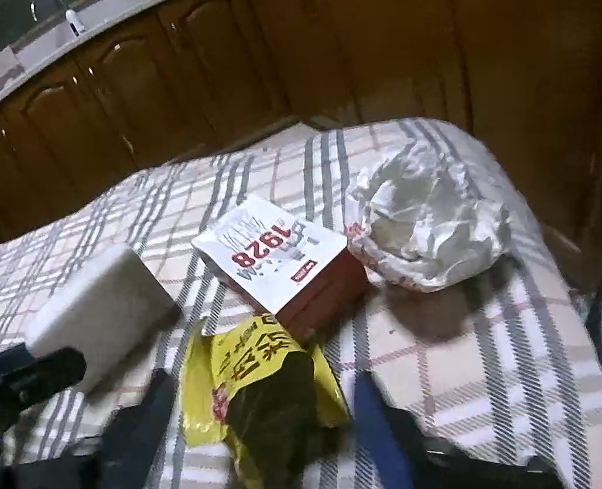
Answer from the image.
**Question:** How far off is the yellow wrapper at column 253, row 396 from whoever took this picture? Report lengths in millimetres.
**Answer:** 98 mm

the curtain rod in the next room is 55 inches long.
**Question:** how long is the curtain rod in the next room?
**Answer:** the curtain rod is 55 inches long.

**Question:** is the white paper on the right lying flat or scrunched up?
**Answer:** it's scrunched up into a loose ball.

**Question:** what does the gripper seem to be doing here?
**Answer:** picking up or clearing away litter

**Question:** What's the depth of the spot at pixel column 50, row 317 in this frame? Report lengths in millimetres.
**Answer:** 137 mm

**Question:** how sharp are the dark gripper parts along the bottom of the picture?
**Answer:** they're blurry and out of focus.

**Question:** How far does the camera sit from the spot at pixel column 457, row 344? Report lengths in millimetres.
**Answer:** 130 mm

